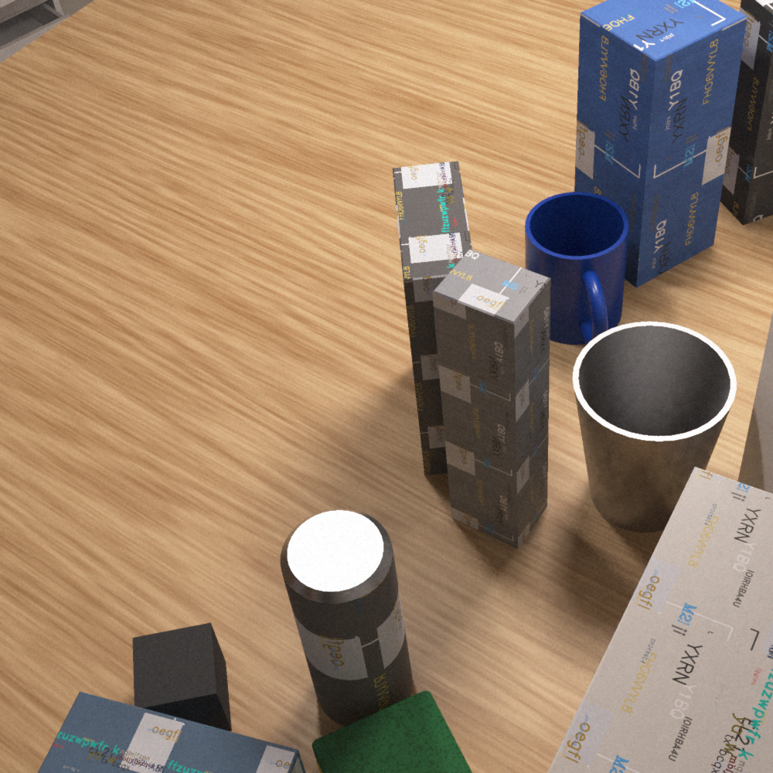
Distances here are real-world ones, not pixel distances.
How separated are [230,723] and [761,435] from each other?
1.068 ft

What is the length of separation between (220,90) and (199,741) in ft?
2.12

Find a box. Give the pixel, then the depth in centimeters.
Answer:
(495, 393), 62.0 centimeters

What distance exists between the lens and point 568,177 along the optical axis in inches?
36.90

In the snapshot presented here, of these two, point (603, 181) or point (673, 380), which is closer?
point (673, 380)

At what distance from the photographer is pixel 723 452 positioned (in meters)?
0.75

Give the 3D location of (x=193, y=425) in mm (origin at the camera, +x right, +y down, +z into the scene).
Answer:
(-128, 26, 802)

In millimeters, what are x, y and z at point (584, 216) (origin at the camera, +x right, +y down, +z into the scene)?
(133, -115, 815)

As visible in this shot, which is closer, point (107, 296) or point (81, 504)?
point (81, 504)

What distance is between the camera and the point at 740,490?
374 mm

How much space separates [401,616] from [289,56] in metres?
0.64

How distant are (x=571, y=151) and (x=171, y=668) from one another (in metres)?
0.53

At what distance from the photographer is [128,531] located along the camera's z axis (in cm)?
74.9

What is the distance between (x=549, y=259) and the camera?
0.77m

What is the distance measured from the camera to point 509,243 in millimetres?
893

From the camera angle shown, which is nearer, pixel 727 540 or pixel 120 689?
pixel 727 540

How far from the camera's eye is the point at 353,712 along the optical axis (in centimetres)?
62.9

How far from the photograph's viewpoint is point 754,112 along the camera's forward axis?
2.679ft
